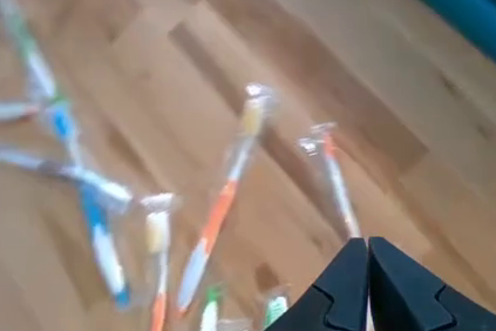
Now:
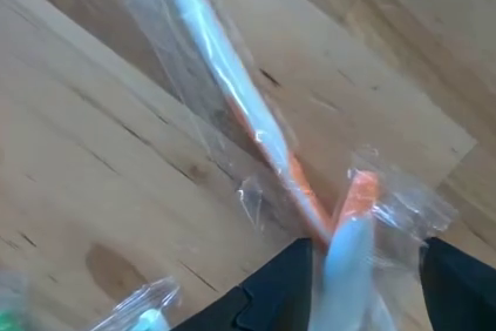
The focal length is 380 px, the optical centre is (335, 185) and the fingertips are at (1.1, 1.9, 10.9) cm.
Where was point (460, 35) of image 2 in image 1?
[428, 203]
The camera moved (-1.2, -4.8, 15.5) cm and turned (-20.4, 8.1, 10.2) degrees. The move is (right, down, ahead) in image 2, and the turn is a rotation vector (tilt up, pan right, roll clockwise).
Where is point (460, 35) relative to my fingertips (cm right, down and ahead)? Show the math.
Same point in image 1: (428, 203)
Lens distortion: small
Without the rotation = (428, 203) rotated by (20.4, -8.1, -10.2) degrees = (365, 53)
Parallax in x = 365 - 460 = -95 px
Pixels from centre = 365 - 335 = 30 px
Depth = (focal length * move right - pixels from centre * move ahead) / parallax = (380 * (-1.2) - 30 * 15.5) / (-95) = (-456 - 465) / (-95) = -921 / (-95) = 9.7 cm
Right of the camera = (x - centre x) * depth / focal length = (460 - 335) * 9.7 / 380 = 3.2 cm
Down from the camera = (y - centre y) * depth / focal length = (35 - 185) * 9.7 / 380 = -3.8 cm
Offset = (right, down, depth) - fingertips = (3.2, -3.8, 9.7) - (1.1, 1.9, 10.9) = (2.1, -5.7, -1.2) cm
Between the fingers? no
